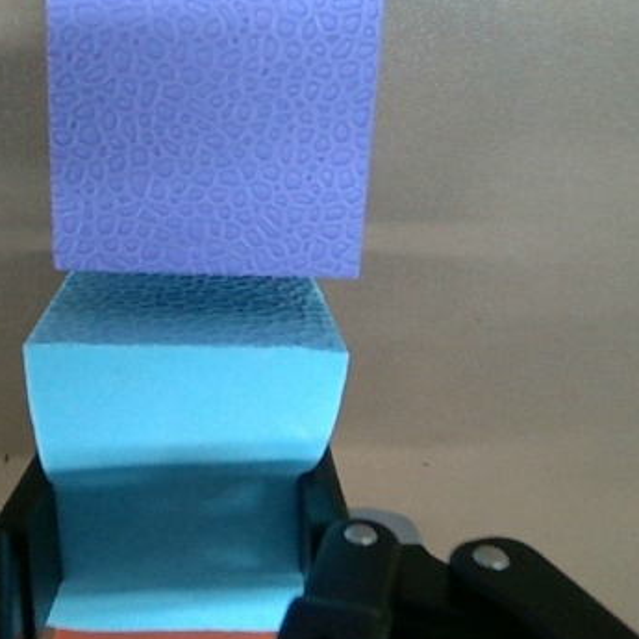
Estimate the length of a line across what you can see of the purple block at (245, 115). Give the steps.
Physical size ≈ 5.3 cm
Edges: (50, 110), (370, 119)
Size in pixels = √((370 - 50)² + (119 - 110)²) = 320 px
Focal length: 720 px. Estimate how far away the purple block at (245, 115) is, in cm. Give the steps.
Distance = focal length · physical size / size in pixels = 720 · 5.3 / 320 = 11.9 cm
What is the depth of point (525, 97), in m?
0.185
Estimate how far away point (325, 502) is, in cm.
13.1
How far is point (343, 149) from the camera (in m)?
0.120
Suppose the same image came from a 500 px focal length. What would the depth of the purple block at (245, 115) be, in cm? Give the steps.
Distance = focal length · physical size / size in pixels = 500 · 5.3 / 320 = 8.3 cm
